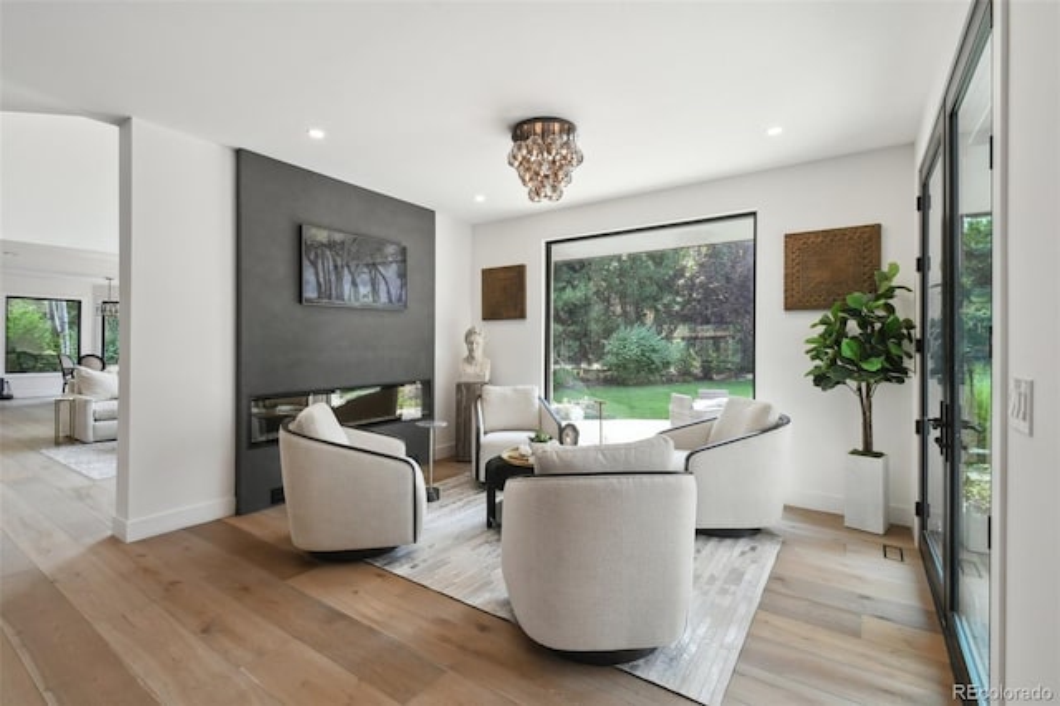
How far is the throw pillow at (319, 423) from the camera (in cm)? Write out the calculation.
Endpoints: (289, 425), (350, 441)
Real size ≈ 37.9 cm
Size in pixels = sqrt((350 - 289)^2 + (441 - 425)^2) = 63 px
Focal length ≈ 490 px
Depth = focal length * real size / size in pixels = 490 * 37.9 / 63 = 294.8 cm
